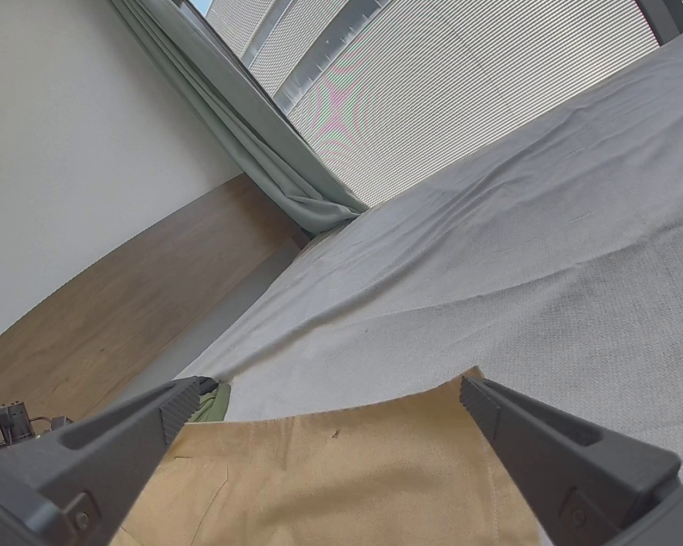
The depth of the point at (321,366) is 36.6 cm.
As far as I can tell, the point at (354,208) is 115.1 cm from the camera.
Out of the point at (584,318) and the point at (383,194), the one further from the camera is the point at (383,194).
